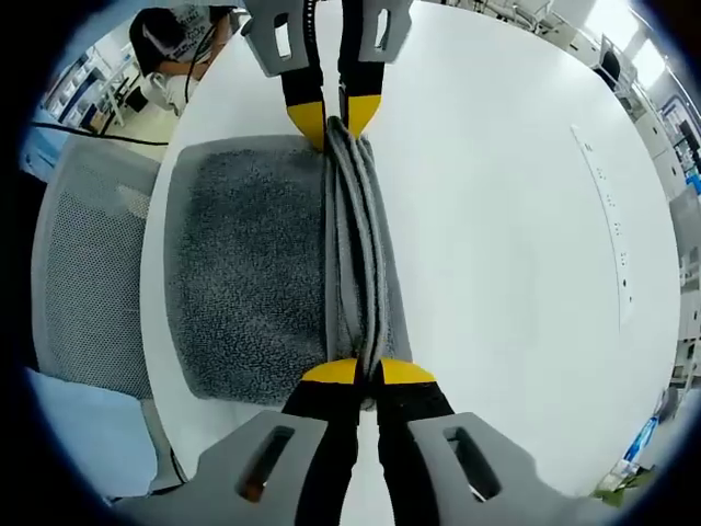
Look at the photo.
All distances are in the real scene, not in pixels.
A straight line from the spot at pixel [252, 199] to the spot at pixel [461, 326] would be 0.176 metres long.
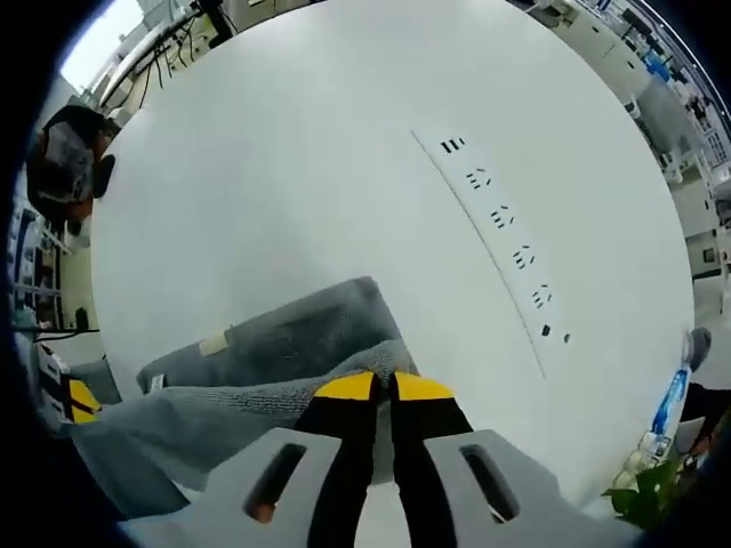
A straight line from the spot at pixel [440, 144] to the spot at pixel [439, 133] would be 0.015 metres long.
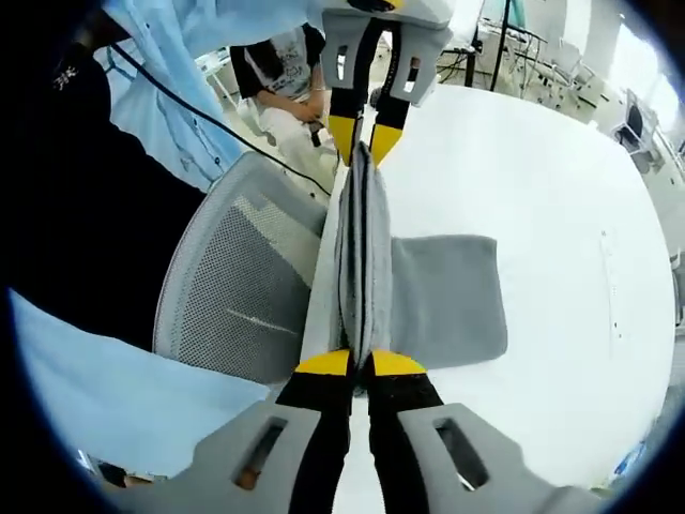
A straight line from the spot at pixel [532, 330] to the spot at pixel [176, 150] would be 0.601 metres long.
